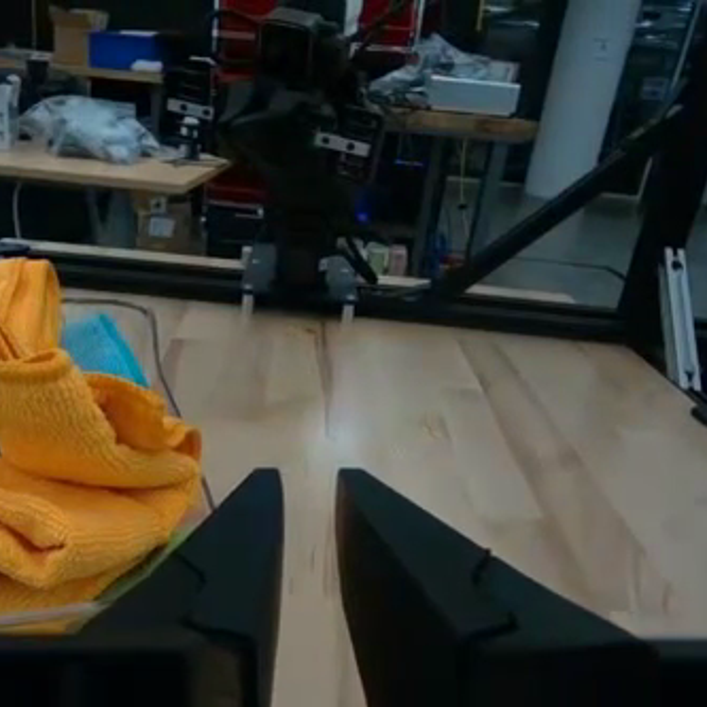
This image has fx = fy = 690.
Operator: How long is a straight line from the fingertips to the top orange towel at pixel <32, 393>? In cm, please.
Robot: About 12.8 centimetres.
